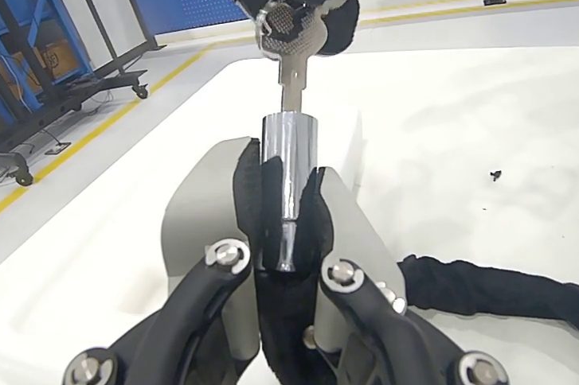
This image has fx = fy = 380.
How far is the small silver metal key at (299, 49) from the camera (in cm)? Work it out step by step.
Real size ≈ 2.0 cm
Edge pixels: (273, 59), (326, 39)
Size in pixels = √((326 - 273)² + (59 - 39)²) = 57 px
Distance = focal length · real size / size in pixels = 380 · 2.0 / 57 = 13.3 cm
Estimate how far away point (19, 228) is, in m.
1.521
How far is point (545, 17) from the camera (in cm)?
216.7
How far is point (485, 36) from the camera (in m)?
2.143
